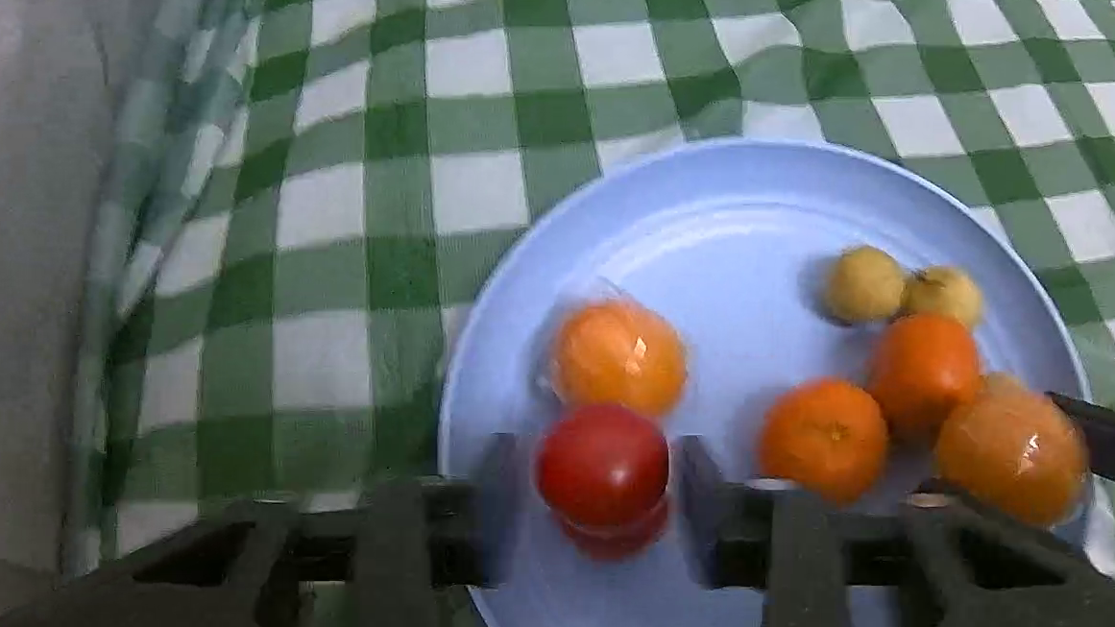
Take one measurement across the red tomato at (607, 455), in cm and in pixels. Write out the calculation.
Actual span ≈ 2.7 cm
Endpoints: (575, 530), (628, 409)
Span in pixels = √((628 - 575)² + (530 - 409)²) = 132 px
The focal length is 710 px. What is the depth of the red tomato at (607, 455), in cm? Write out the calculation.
Depth = focal length · actual span / span in pixels = 710 · 2.7 / 132 = 14.5 cm
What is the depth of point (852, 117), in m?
0.264
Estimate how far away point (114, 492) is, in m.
0.185
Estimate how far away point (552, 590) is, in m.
0.180
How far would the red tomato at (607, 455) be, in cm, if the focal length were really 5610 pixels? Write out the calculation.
Depth = focal length · actual span / span in pixels = 5610 · 2.7 / 132 = 114.8 cm
